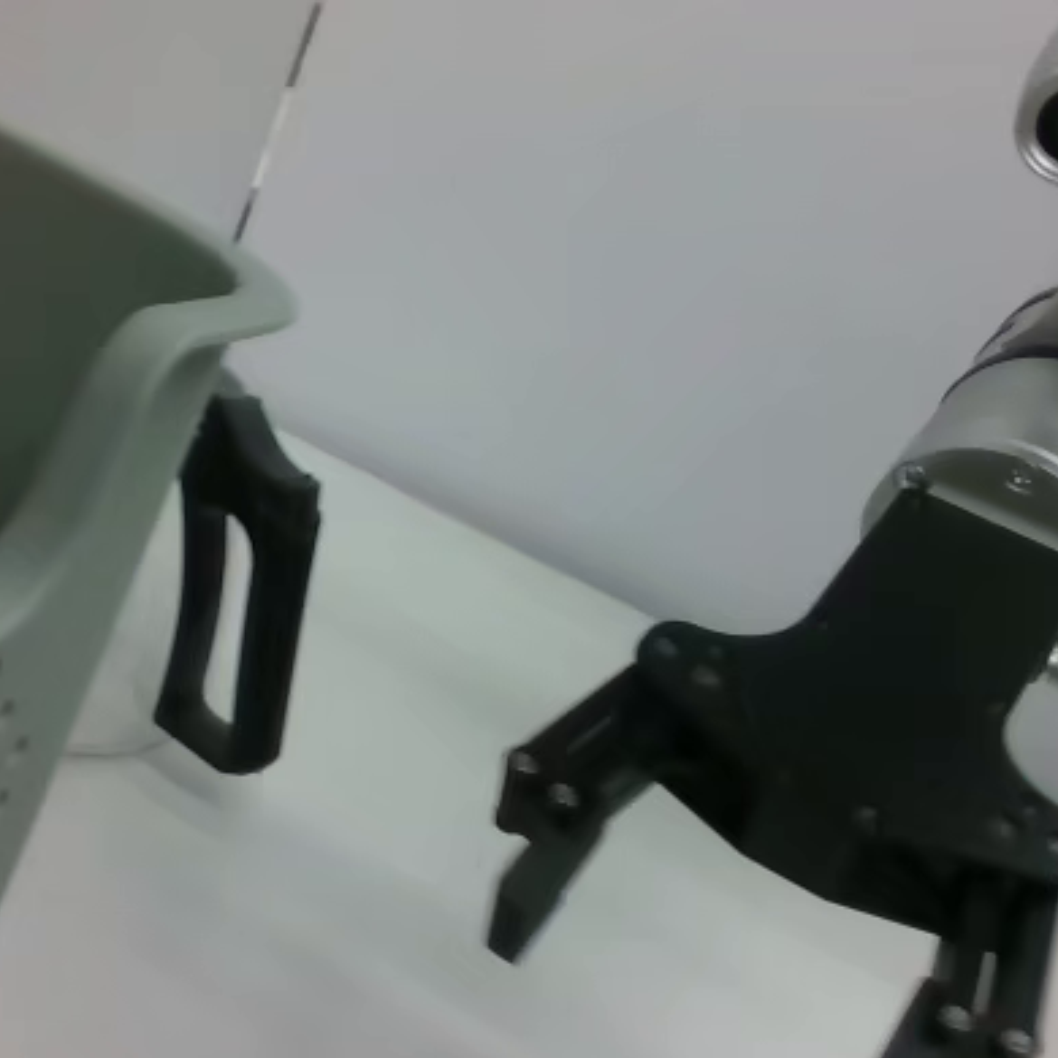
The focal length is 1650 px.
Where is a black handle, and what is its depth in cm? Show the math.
Location: (240, 473)
Edges: (220, 770), (261, 406)
Size in pixels = sqrt((261 - 220)**2 + (770 - 406)**2) = 366 px
Actual size ~ 10.8 cm
Distance = focal length * actual size / size in pixels = 1650 * 10.8 / 366 = 48.7 cm
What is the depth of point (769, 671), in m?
0.357
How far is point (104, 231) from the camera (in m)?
0.286
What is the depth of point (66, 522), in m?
0.212
